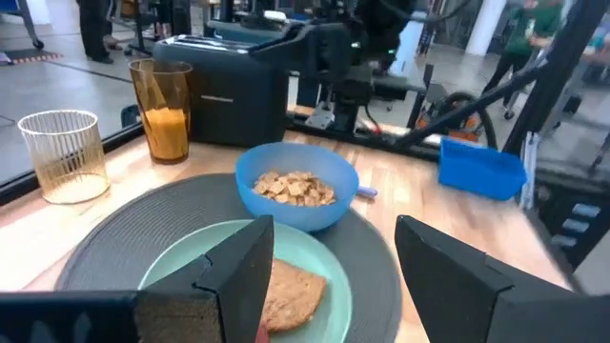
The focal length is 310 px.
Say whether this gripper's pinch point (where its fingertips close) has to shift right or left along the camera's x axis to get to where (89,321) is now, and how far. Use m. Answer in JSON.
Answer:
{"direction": "left", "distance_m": 0.036}

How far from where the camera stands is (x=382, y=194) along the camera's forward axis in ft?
1.763

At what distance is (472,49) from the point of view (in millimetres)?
4682

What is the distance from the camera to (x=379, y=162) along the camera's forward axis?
0.645 metres

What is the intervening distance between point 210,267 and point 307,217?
308mm

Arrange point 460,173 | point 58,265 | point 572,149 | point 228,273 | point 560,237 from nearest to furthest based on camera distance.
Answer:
point 228,273 → point 58,265 → point 460,173 → point 560,237 → point 572,149

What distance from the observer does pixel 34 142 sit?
0.368 metres

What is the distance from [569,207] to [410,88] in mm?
654

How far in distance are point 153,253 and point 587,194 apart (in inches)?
30.50

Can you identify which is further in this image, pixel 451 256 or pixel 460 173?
pixel 460 173

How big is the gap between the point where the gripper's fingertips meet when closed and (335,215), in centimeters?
28.6

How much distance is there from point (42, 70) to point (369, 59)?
4.457 meters

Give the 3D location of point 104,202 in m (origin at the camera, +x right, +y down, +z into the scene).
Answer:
(-0.278, 0.038, 0.419)

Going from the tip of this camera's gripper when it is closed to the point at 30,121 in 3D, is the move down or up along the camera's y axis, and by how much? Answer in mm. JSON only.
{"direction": "up", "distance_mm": 86}

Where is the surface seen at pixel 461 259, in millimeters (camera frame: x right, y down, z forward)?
(36, 20, 72)

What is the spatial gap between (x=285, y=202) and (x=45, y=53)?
505.4 cm

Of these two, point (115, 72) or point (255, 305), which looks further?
point (115, 72)

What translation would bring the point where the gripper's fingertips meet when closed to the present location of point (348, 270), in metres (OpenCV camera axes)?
(0.039, 0.096, 0.263)

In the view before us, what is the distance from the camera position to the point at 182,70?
51.6 cm

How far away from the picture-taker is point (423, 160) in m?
0.683

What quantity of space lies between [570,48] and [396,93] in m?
0.622

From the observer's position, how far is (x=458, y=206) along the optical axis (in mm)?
536

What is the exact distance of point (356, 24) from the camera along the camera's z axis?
1.332 ft

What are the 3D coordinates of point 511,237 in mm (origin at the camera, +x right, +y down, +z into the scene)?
(316, 97, 475)

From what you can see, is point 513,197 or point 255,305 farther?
point 513,197

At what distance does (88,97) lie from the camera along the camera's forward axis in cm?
302.1

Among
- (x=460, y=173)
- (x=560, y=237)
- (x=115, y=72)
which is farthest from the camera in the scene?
(x=115, y=72)
